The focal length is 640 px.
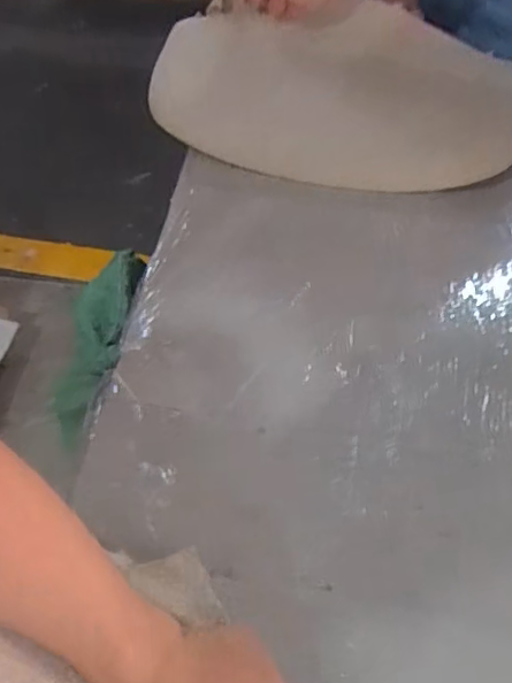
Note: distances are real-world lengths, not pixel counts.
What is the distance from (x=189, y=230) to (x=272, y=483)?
32.0cm

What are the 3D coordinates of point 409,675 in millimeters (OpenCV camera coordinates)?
(122, 267, 500)

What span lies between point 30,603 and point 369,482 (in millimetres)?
322

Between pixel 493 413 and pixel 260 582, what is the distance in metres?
0.27

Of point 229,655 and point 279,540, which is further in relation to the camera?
point 279,540

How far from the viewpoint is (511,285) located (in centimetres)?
68.0

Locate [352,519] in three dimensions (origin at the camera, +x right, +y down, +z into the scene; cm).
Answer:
(8.7, 16.0, 56.8)

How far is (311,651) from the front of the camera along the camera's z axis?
1.694 ft

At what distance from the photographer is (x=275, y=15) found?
0.81m

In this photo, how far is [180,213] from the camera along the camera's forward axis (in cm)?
76.6

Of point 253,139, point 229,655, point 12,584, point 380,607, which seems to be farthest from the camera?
point 253,139

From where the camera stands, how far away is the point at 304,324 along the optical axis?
68.7 centimetres

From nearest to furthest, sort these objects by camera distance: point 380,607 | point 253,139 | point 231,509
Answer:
1. point 380,607
2. point 231,509
3. point 253,139

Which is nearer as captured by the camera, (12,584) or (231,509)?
(12,584)

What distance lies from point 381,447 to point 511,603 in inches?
6.66

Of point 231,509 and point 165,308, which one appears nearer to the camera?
point 231,509

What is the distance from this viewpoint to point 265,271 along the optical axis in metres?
0.73

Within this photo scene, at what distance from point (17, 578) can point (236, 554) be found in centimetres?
24.1

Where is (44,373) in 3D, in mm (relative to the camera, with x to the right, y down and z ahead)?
(-516, 80, 1581)

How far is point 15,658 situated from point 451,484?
387 millimetres

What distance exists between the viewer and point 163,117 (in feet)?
2.61

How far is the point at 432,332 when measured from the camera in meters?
0.65

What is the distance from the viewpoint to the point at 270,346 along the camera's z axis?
676 mm
